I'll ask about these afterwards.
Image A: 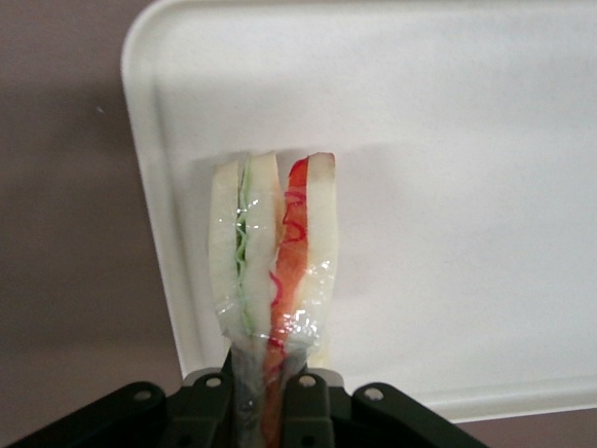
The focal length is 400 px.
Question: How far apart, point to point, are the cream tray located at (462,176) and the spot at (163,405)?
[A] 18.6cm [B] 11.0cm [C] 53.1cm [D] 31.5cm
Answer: A

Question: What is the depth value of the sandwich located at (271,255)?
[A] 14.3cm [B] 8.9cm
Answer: A

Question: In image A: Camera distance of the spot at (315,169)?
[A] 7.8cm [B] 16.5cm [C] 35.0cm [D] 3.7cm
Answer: B

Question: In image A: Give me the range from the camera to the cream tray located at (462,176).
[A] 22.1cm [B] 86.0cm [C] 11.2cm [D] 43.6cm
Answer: A

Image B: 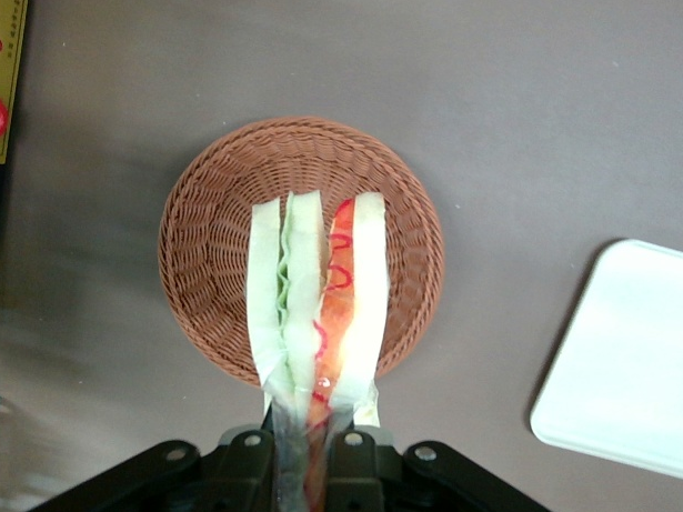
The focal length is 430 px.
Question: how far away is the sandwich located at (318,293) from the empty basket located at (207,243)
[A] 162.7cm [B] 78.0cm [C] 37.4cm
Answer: C

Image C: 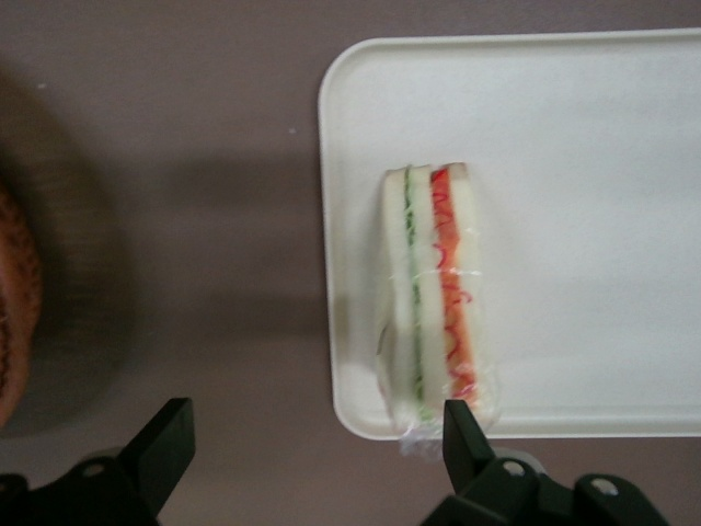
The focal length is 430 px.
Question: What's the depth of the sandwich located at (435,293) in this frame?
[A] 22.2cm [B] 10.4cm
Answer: A

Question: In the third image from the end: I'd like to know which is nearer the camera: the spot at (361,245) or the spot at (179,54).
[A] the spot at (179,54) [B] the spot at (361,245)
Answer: A

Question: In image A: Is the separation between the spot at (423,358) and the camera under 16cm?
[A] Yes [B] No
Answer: B

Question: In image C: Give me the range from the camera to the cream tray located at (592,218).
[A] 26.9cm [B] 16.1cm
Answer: A

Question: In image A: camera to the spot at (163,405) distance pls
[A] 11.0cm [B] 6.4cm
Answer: A

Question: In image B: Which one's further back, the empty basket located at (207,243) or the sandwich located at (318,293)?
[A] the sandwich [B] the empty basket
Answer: B

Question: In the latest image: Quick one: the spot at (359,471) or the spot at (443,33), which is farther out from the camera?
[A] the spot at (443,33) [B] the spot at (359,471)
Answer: B

